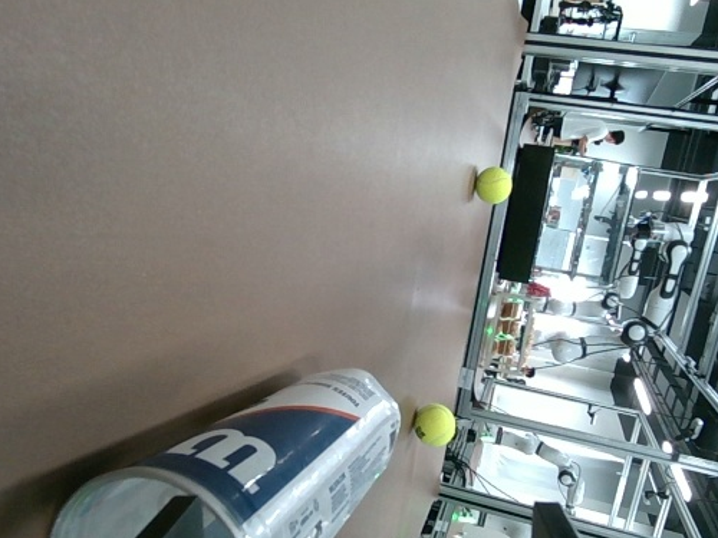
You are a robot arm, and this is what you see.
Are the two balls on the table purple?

No, both balls are yellow-green.

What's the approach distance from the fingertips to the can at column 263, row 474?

That'd be 0.035m.

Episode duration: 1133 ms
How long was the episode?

1133 ms

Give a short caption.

Tabletop in a robot lab, seen sideways

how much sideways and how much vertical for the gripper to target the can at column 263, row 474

That's 0.040m to the left and 0.005m up.

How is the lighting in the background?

Bright, with glaring overhead lights

